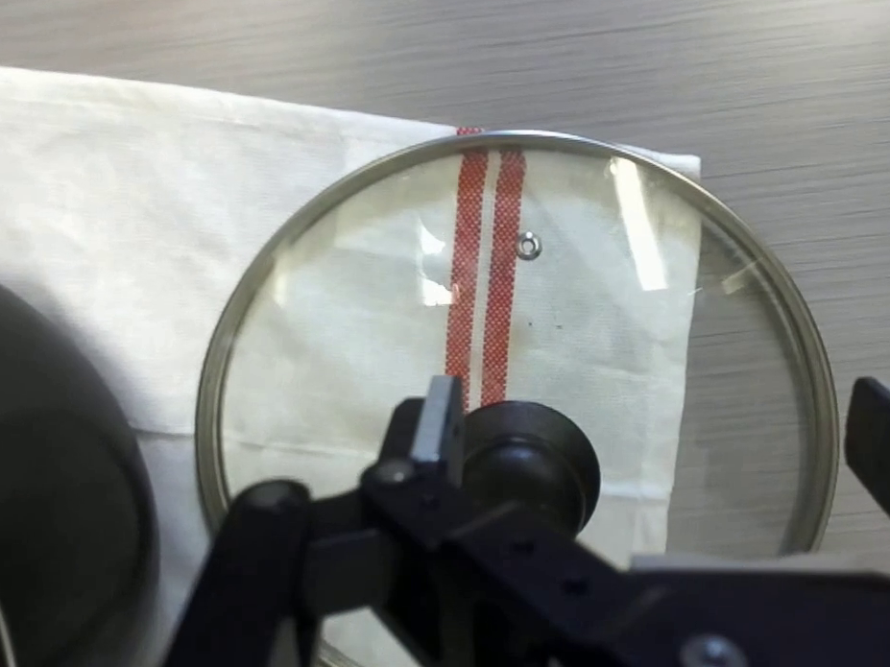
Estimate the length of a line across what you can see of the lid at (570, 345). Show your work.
Real size ≈ 23.2 cm
Edge pixels: (223, 314), (828, 369)
Size in the image = √((828 - 223)² + (369 - 314)²) = 607 px
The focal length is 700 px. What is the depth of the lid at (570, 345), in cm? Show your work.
Depth = focal length · real size / size in the image = 700 · 23.2 / 607 = 26.8 cm
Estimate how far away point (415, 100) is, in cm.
25.9
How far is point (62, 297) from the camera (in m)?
0.28
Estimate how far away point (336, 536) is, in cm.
10.8
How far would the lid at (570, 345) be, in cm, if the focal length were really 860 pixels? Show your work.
Depth = focal length · real size / size in the image = 860 · 23.2 / 607 = 32.9 cm
